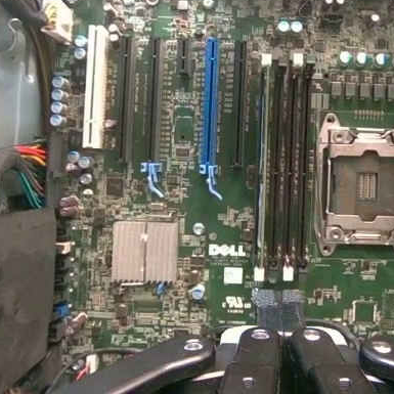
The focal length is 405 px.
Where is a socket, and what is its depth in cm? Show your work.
Pixel: (364, 179)
Edge pixels: (366, 245), (369, 128)
Size in pixels = √((369 - 366)² + (245 - 128)²) = 117 px
True size ≈ 8.5 cm
Distance = focal length × true size / size in pixels = 405 × 8.5 / 117 = 29.4 cm
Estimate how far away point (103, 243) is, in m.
0.292
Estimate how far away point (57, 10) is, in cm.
27.4
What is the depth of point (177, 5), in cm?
29.9
